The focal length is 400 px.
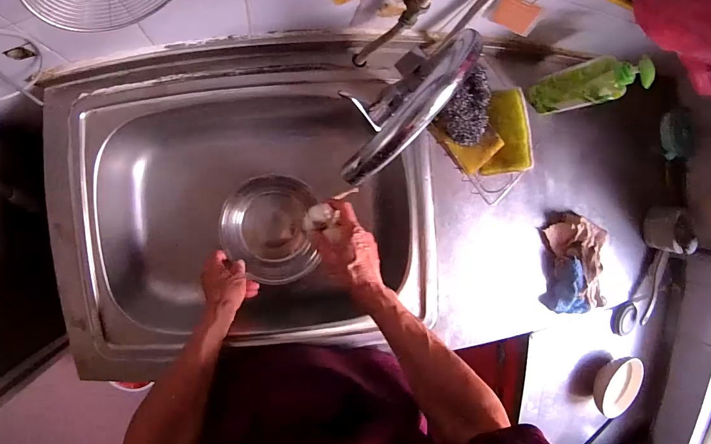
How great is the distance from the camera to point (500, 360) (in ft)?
2.760

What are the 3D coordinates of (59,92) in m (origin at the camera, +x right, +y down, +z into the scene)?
(-0.499, -0.225, 0.506)

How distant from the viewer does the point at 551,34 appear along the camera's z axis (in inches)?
23.65

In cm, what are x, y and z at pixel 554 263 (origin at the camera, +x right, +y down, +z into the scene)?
(39.4, 8.2, 70.4)

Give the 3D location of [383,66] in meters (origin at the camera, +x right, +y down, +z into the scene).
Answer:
(0.050, -0.257, 0.616)

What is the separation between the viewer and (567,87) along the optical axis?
0.577 m

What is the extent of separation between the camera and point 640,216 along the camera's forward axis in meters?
0.768

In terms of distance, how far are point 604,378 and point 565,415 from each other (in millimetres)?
128

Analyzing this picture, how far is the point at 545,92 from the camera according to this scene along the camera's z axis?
640 mm

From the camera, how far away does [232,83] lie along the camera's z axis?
580 mm

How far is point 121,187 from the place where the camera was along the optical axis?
2.050 ft

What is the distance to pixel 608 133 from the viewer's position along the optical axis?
72.9 cm

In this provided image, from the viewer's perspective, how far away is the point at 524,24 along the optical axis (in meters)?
0.483
